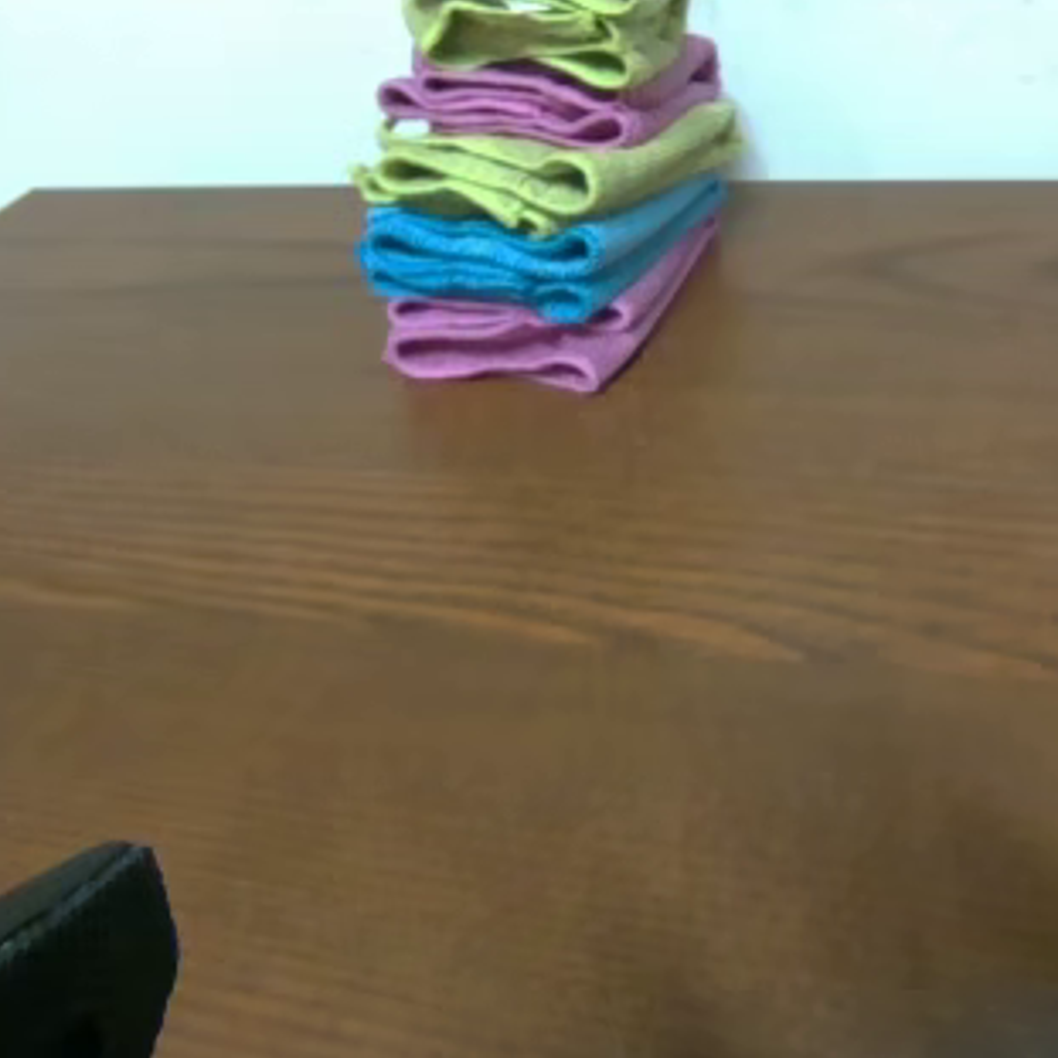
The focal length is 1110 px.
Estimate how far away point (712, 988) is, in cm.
25.0
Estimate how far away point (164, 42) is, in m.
0.65
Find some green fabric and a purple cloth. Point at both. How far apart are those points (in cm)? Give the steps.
Green fabric: pixel (535, 185), depth ≈ 42.7 cm
Purple cloth: pixel (511, 100), depth ≈ 44.1 cm
Gap across the image ≈ 4.0 cm
Depth gap = 44.1 - 42.7 = 1.4 cm
Straight-line distance = √(gap across the image² + depth gap²) = √(4.0² + 1.4²) = 4.2 cm
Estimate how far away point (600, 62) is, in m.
0.43
